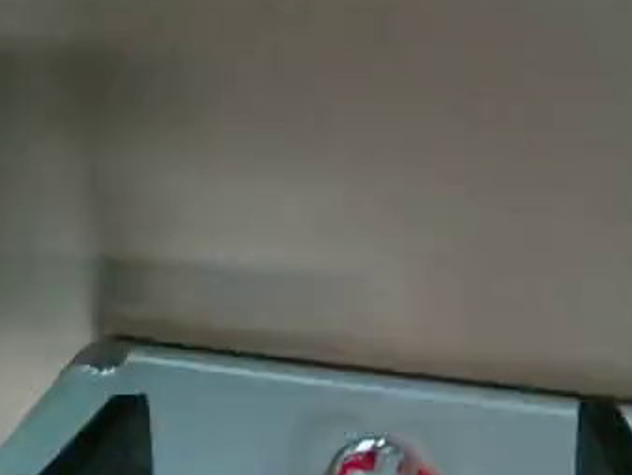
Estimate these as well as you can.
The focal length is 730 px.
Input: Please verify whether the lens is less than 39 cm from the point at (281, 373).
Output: Yes
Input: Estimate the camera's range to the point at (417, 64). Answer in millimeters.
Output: 211
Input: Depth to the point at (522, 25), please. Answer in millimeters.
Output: 197
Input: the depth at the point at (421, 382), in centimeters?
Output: 26.3
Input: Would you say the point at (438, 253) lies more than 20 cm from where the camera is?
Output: Yes
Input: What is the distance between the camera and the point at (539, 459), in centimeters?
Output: 22.9
